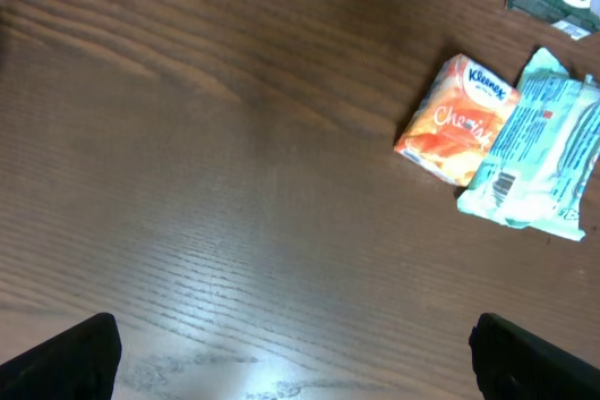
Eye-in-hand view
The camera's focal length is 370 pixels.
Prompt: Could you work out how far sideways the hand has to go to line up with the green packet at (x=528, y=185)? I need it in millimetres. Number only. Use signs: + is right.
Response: 160

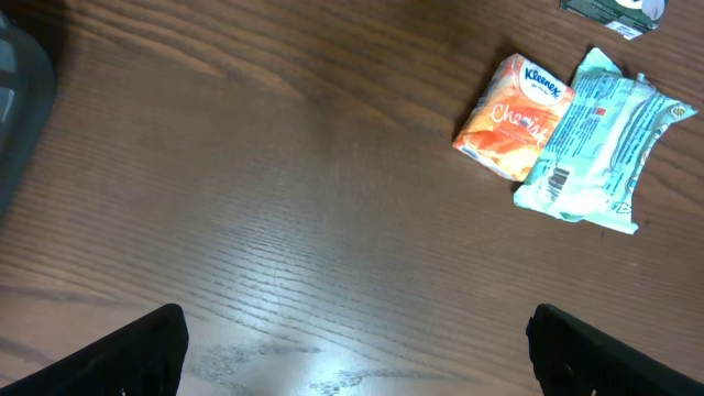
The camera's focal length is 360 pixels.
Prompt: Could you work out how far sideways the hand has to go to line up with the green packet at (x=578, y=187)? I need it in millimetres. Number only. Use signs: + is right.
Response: 157

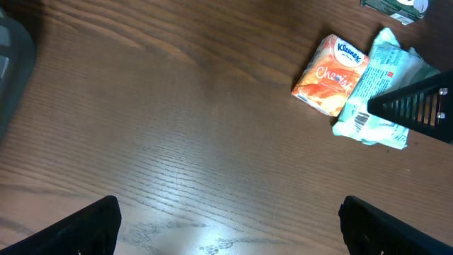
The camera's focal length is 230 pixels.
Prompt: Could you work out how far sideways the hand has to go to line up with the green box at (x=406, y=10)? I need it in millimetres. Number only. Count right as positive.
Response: 195

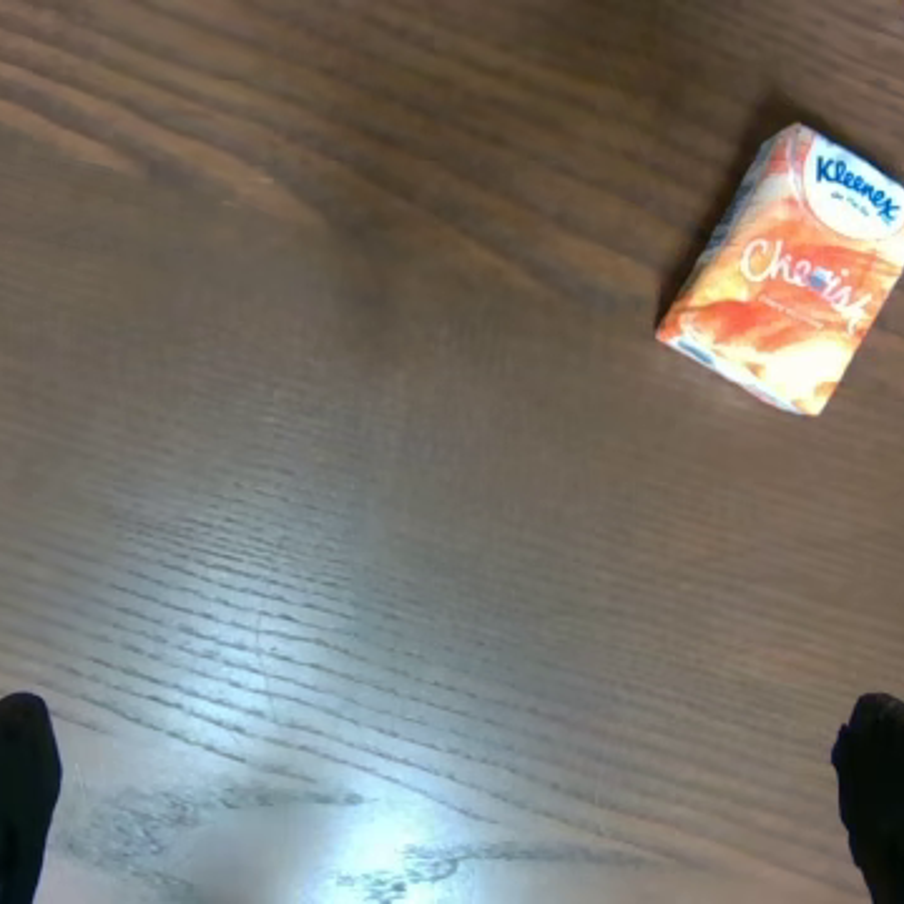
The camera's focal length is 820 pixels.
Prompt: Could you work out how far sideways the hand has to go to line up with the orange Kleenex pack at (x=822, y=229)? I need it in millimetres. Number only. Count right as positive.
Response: 114

